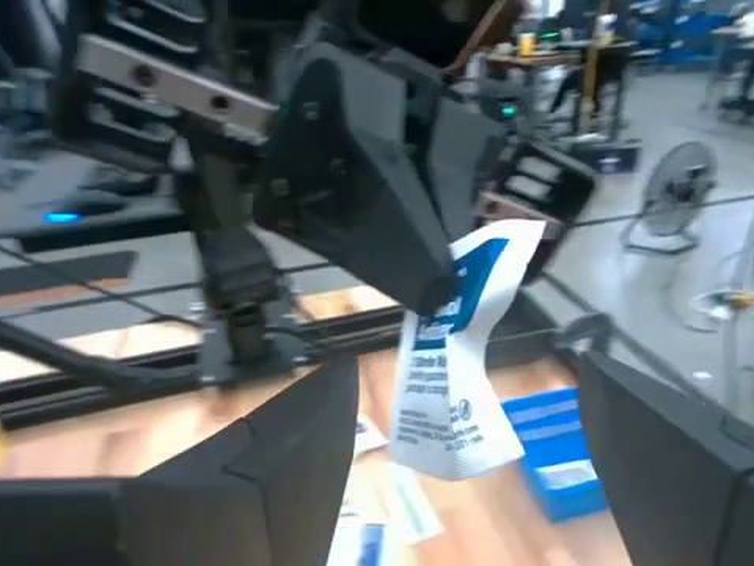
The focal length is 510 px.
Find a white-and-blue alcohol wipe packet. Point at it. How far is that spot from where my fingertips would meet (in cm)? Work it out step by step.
Where the fingertips would meet: at (474, 372), depth ≈ 10.9 cm
White-and-blue alcohol wipe packet: at (454, 439), depth ≈ 9.3 cm
Ahead = object depth - fingertip depth = 9.3 - 10.9 = -1.6 cm
Right of the fingertips ≈ -0.5 cm
Down from the fingertips ≈ 1.0 cm
Total distance = √(ahead² + right² + down²) = √((-1.6)² + (-0.5)² + 1.0²) = 2.0 cm
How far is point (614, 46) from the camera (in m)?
4.145
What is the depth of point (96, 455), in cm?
51.6
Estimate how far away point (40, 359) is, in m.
0.529
